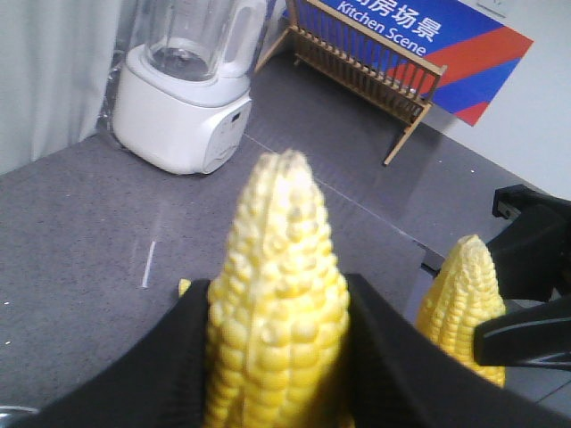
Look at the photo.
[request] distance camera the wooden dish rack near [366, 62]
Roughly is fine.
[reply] 115 centimetres from the camera.
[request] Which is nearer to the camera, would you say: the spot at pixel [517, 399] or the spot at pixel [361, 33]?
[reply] The spot at pixel [517, 399] is closer to the camera.
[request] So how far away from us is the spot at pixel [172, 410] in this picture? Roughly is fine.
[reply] 7 centimetres.
